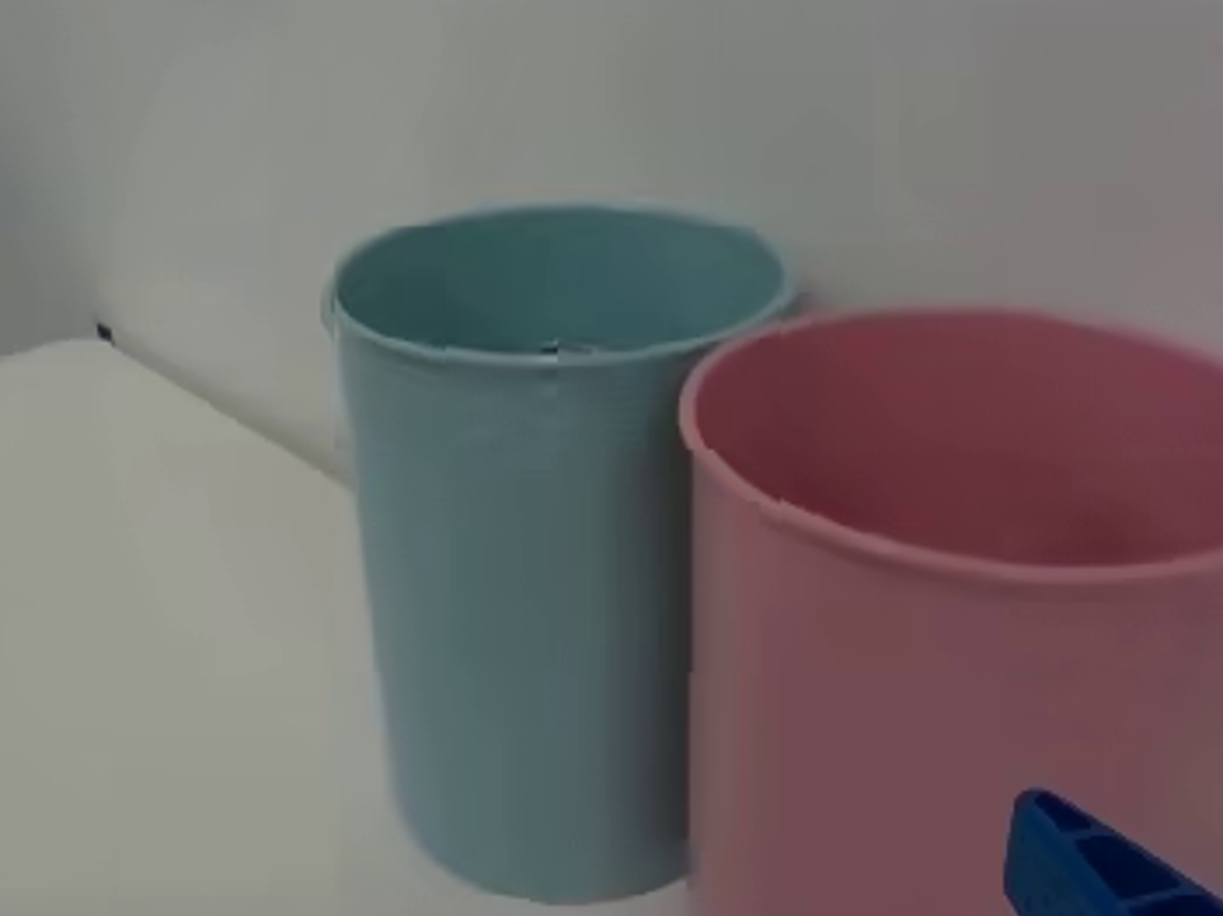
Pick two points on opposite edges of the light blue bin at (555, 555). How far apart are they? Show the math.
Physical span ≈ 26.2 cm
Edge pixels: (448, 868), (578, 208)
Apparent span = √((578 − 448)² + (868 − 208)²) = 673 px
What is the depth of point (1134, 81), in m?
0.40
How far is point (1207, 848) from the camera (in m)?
0.36
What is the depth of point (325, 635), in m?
0.68
